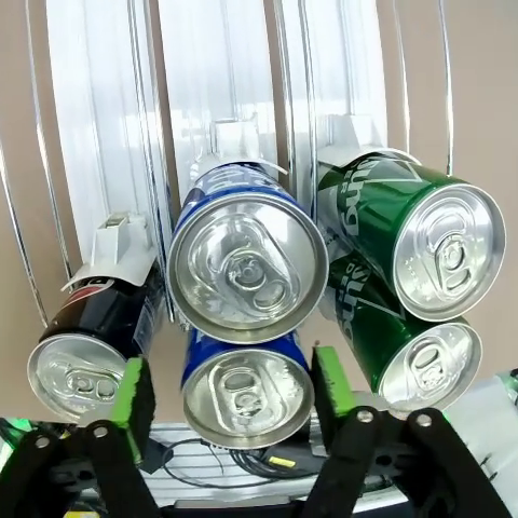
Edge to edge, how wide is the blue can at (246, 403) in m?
Around 0.050 meters
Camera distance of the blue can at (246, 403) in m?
Around 0.144 meters
